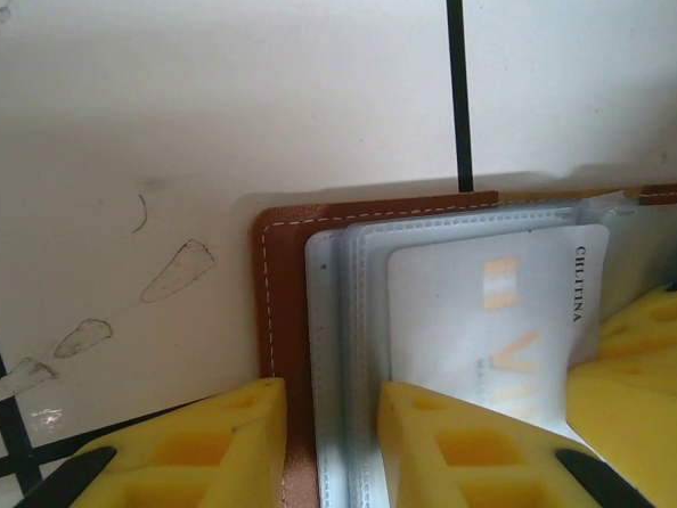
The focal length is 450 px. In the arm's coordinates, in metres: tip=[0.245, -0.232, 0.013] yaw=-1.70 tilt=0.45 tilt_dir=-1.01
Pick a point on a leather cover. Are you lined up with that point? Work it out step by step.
Leather cover: at (282, 229)
Going straight down, the gripper lands at: (333, 401)
Offset right in the picture ≈ -0.009 m
Offset up in the picture ≈ 0.036 m
Picture right, in the arm's axes = (cos(yaw), sin(yaw)) = (cos(-1.70), sin(-1.70)) = (-0.129, -0.992)
Picture up, in the arm's axes = (-sin(yaw), cos(yaw)) = (0.992, -0.129)
Move = offset right · picture right + offset up · picture up = -0.009 · (-0.129, -0.992) + 0.036 · (0.992, -0.129) = (0.037, 0.004) m
Goal = tip + move = (0.245, -0.232) + (0.037, 0.004) = (0.282, -0.228) m
Length of the move = √(0.037² + 0.004²) = 0.037 m
Lined up (within 0.02 m)? 0.037 ≥ 0.02, so no
